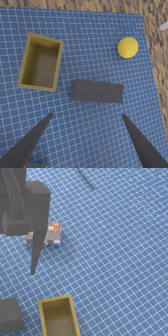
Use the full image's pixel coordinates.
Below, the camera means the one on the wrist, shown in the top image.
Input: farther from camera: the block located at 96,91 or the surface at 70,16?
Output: the surface at 70,16
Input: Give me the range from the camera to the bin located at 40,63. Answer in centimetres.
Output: roughly 26.4 cm
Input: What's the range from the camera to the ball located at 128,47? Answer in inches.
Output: roughly 10.6 in
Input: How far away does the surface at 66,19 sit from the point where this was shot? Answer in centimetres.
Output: roughly 28.9 cm
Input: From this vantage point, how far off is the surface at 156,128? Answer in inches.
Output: roughly 13.0 in
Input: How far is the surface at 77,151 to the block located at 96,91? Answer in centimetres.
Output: roughly 16.3 cm
